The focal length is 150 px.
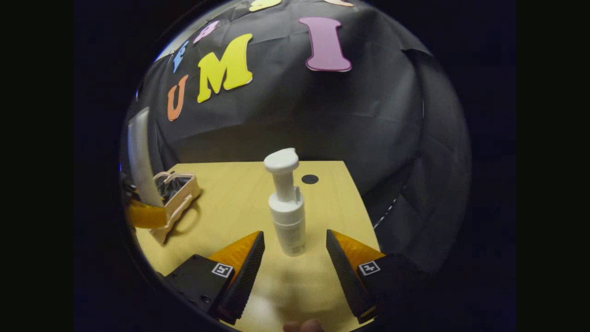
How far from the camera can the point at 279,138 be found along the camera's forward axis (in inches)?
25.60

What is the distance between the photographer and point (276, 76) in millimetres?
474

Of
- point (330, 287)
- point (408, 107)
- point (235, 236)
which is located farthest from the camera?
point (408, 107)

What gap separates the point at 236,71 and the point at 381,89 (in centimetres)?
62.6

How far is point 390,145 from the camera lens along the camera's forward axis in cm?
58.8

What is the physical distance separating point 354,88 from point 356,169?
1.396ft

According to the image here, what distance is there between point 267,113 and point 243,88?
178mm

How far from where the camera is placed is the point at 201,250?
0.272m

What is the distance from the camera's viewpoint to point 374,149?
61.3 centimetres

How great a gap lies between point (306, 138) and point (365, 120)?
274 millimetres

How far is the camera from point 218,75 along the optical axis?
1.566 ft

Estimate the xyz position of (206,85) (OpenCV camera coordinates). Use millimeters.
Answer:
(-419, -525, 507)

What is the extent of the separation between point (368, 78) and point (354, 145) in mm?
349

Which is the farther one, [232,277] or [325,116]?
[325,116]

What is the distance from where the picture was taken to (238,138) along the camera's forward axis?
2.210 ft

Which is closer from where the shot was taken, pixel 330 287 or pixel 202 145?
pixel 330 287

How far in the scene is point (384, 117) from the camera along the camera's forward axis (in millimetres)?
514

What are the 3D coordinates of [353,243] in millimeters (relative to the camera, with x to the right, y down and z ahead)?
(52, 62, 112)

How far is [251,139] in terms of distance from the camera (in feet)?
2.208

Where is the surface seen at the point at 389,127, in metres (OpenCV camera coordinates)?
(0.428, -0.265, 0.537)

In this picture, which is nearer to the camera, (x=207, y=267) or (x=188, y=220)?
(x=207, y=267)

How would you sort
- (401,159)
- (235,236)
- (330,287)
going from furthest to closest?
(401,159) > (235,236) > (330,287)

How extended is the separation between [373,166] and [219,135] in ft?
2.597
